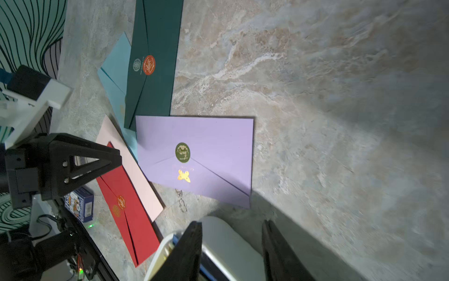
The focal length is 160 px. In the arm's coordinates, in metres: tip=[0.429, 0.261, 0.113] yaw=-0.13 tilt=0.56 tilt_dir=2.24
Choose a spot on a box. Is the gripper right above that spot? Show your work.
Box: at (229, 241)
Going straight down, the gripper lands at: (265, 177)
Gap right in the picture ≈ -0.035 m
Gap up in the picture ≈ -0.067 m
Picture right, in the arm's axes = (cos(yaw), sin(yaw)) = (cos(-0.13), sin(-0.13)) = (0.992, -0.130)
Picture up, in the arm's axes = (-sin(yaw), cos(yaw)) = (0.130, 0.992)
Move = gap right × picture right + gap up × picture up = -0.035 × (0.992, -0.130) + (-0.067) × (0.130, 0.992) = (-0.043, -0.062) m
Target = tip + move = (0.429, 0.261) + (-0.043, -0.062) = (0.386, 0.199) m
Length of the move = √((-0.043)² + (-0.062)²) = 0.075 m
Lined up (within 0.02 m)? 0.075 ≥ 0.02, so no
